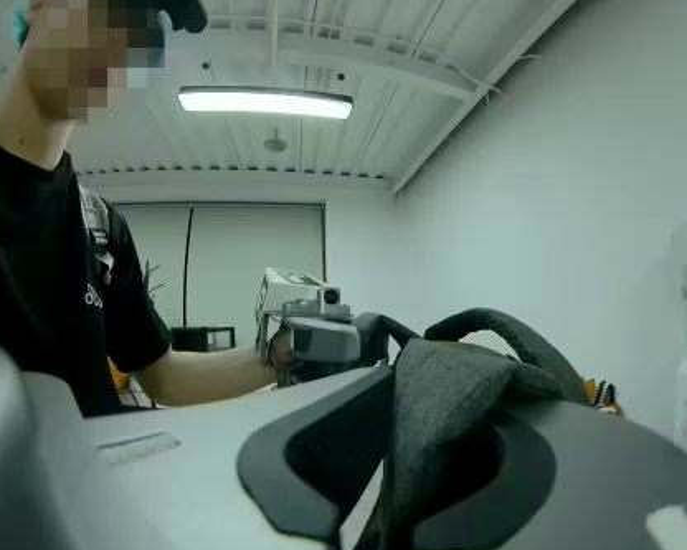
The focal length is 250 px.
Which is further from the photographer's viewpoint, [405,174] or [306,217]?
[306,217]

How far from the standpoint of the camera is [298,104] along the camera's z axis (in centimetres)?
147.2

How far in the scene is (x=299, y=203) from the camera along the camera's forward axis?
10.803 feet

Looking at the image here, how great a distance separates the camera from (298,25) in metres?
1.21

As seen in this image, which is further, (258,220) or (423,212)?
(258,220)

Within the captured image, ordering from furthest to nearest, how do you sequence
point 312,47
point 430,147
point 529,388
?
point 430,147 > point 312,47 > point 529,388

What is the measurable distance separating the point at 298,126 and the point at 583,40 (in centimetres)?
244.2

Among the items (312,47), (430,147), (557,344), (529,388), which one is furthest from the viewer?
(430,147)

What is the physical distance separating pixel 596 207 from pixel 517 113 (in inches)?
36.62

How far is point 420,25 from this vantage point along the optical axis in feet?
3.71

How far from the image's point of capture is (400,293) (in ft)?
10.08

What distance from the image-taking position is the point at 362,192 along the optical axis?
10.826 feet

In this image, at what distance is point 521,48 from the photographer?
0.96 metres

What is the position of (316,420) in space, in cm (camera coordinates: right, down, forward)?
(-1.0, 4.4, 7.3)

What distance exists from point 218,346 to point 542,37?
4.01 meters

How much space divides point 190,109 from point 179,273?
220.9cm

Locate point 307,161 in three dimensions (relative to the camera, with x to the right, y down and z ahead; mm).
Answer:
(-472, -1361, 2893)

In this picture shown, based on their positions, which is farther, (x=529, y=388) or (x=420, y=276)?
(x=420, y=276)

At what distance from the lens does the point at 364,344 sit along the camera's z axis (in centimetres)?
19.6

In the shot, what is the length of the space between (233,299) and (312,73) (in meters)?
2.58

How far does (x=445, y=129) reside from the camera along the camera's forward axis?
191.9cm

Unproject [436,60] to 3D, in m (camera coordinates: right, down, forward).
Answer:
(0.616, -1.615, 1.380)

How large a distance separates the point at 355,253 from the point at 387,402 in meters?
3.06
